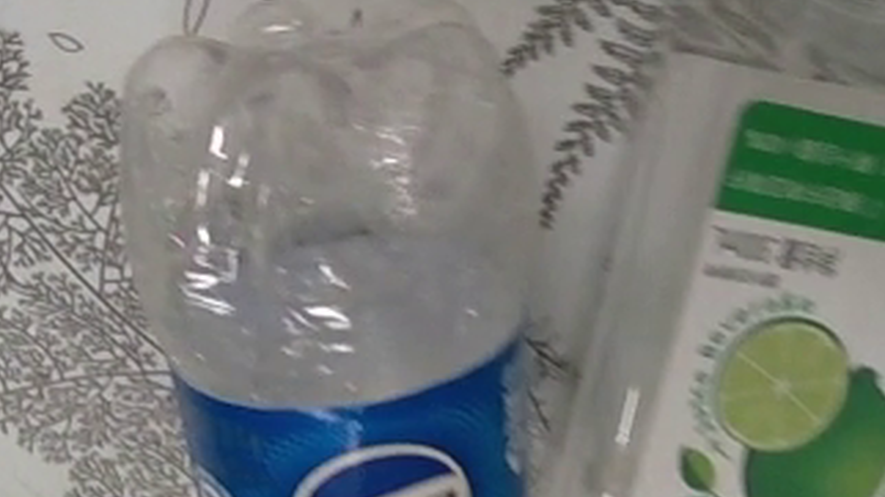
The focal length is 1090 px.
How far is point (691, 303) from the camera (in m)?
0.17
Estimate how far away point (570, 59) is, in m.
0.20
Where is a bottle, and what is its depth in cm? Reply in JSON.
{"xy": [331, 179], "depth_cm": 14.0}
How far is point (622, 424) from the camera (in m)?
0.17
